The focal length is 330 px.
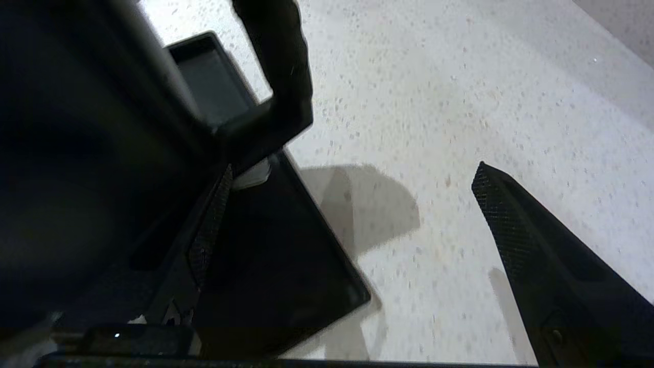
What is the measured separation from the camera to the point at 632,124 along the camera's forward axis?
0.28 meters

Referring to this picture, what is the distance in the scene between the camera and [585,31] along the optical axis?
33.2 centimetres

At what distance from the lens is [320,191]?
24.2cm

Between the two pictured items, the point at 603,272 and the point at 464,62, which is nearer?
the point at 603,272

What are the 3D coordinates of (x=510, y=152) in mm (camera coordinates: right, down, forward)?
(147, -26, 266)

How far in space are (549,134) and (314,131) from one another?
7.74 inches

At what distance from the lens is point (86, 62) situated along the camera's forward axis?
8.9 cm

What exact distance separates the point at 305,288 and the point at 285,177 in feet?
0.25

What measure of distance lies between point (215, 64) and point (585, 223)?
0.31 m

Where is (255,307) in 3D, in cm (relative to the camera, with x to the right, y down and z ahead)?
(-4.3, 7.3, 19.6)

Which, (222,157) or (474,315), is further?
(474,315)

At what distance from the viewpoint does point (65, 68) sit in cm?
8.7

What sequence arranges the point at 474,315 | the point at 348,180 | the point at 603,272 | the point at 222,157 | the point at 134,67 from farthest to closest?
the point at 348,180 → the point at 474,315 → the point at 222,157 → the point at 134,67 → the point at 603,272

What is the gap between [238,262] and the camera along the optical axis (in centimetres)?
20.6

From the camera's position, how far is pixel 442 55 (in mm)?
308

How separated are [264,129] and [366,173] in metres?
0.11

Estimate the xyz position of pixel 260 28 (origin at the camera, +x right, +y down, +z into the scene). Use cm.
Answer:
(-2.3, -5.2, 11.0)

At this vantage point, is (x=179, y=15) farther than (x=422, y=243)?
Yes

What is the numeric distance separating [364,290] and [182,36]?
0.828 ft

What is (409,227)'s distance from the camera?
0.23 m

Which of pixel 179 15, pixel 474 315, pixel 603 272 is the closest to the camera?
pixel 603 272

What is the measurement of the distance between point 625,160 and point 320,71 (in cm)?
26.4

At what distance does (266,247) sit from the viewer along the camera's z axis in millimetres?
210
